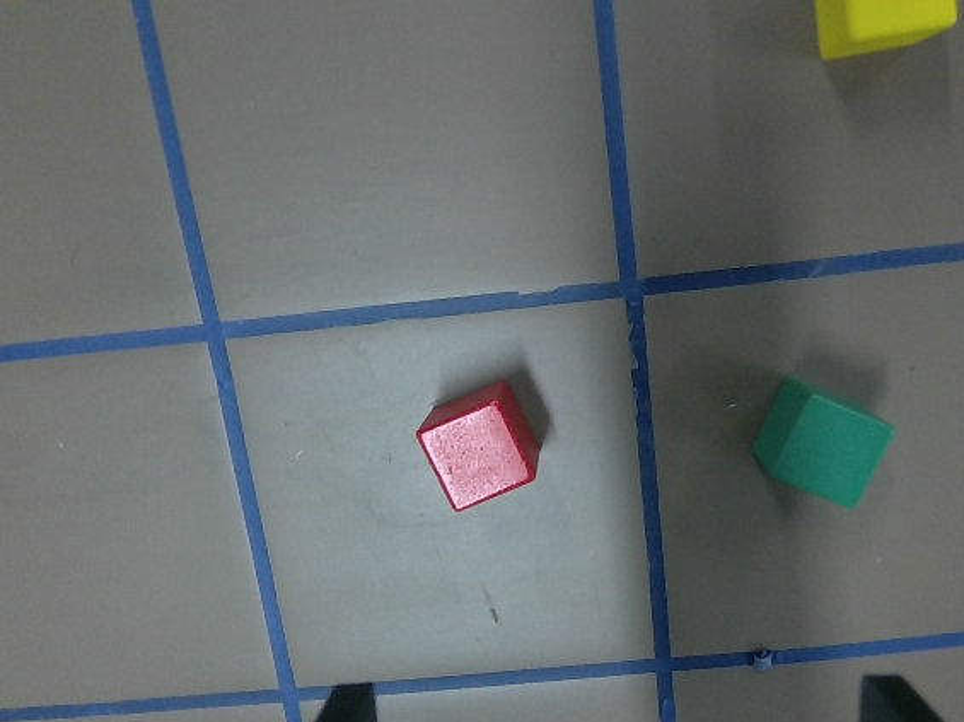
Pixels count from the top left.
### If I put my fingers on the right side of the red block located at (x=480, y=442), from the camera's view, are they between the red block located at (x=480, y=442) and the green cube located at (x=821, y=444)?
Yes.

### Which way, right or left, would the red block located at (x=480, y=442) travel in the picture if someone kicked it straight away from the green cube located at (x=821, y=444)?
Left.

